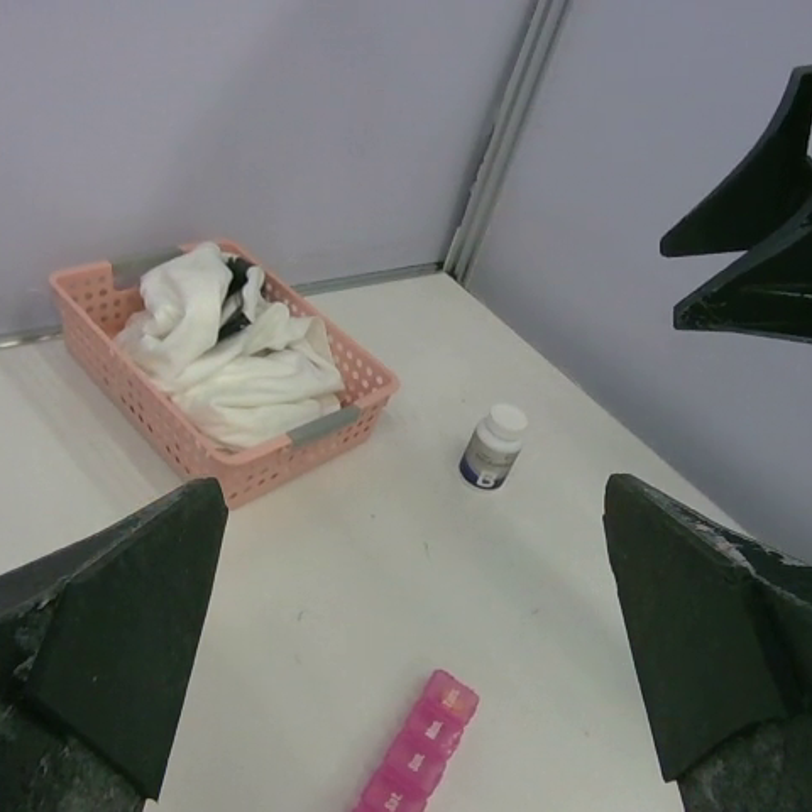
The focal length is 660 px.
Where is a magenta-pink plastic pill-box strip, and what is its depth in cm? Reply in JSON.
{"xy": [408, 773], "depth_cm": 43.1}
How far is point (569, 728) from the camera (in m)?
0.513
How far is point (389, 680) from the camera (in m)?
0.500
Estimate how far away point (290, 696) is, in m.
0.470
